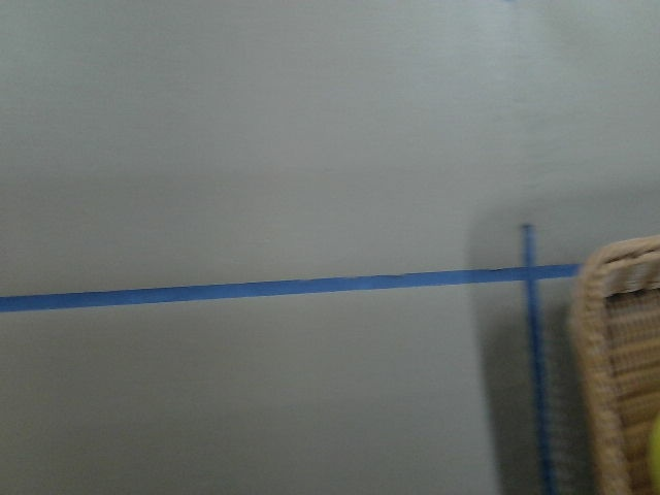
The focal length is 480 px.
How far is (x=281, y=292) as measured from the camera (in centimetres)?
33.2

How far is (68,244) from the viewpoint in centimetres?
31.6

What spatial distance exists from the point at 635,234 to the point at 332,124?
242 millimetres

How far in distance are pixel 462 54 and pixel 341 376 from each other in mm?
249

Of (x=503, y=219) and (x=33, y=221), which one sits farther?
(x=503, y=219)

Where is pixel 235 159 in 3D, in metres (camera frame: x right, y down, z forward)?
(-0.065, -0.063, 0.330)

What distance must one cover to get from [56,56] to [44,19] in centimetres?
2.6

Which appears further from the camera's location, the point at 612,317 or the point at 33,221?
the point at 612,317

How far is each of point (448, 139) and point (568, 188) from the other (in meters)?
0.098

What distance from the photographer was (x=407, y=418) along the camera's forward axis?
335mm

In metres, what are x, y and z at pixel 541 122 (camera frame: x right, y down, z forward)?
(0.157, -0.095, 0.357)

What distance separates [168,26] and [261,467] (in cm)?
30.8

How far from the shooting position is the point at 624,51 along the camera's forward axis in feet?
1.208

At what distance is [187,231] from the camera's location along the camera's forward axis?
32.5cm

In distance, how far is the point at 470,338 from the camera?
0.339 meters

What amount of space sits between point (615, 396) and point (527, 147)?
0.190 metres

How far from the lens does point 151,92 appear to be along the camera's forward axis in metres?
0.324

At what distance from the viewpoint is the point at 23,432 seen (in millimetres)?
310

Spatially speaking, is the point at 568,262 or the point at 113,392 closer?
the point at 113,392

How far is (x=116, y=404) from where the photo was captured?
317mm

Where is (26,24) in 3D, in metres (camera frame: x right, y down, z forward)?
(-0.201, -0.150, 0.315)
